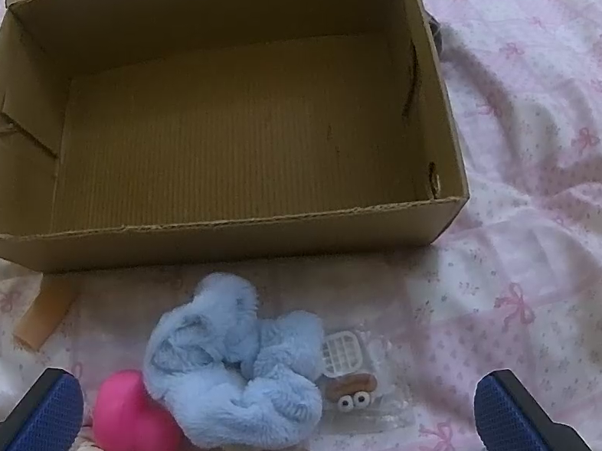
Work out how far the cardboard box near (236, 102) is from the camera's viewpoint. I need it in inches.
Around 13.4 inches.
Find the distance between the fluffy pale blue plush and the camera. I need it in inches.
Around 8.5 inches.
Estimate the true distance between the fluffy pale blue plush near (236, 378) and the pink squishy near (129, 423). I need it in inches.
Around 2.3 inches.
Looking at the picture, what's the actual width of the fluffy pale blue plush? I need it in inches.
Around 3.3 inches.
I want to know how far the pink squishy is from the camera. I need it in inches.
Around 8.3 inches.
